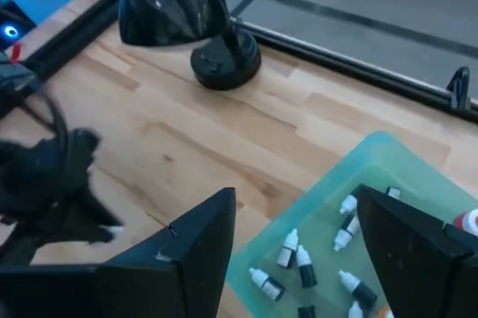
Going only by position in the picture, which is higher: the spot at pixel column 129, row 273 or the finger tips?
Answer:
The finger tips are higher in the picture.
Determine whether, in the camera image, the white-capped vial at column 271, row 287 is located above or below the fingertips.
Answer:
In the camera image, the white-capped vial at column 271, row 287 is below the fingertips.
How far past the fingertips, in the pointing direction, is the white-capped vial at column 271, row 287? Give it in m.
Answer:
Measured along the approach axis, the fingertips are short of the white-capped vial at column 271, row 287 by 0.178 meters.
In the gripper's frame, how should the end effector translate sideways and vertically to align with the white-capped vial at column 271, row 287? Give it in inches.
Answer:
The alignment correction needed for the white-capped vial at column 271, row 287 in the gripper's own frame is 0.6 inches left and 8.6 inches down.
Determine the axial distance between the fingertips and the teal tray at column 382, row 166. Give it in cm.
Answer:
Looking down the gripper's axis, the fingertips are behind the teal tray at column 382, row 166 by 28.6 centimeters.
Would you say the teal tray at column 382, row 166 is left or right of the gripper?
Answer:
With respect to the fingers, the teal tray at column 382, row 166 is located on the right.
